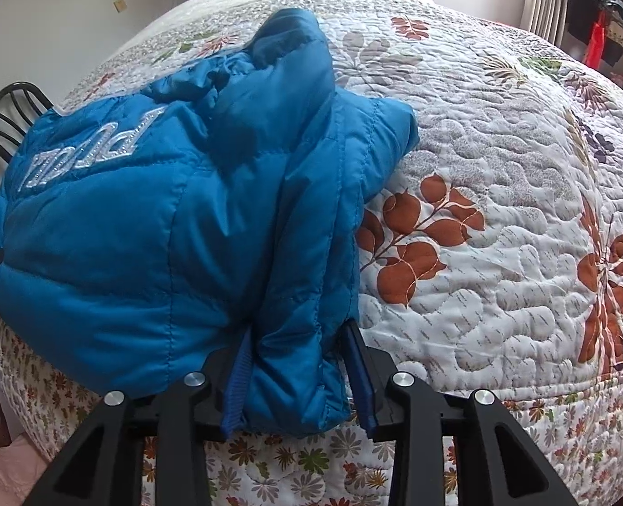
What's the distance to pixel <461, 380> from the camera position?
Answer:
4.2 inches
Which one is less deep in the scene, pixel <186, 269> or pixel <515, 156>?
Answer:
pixel <186, 269>
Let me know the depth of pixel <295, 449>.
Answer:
4.0 inches
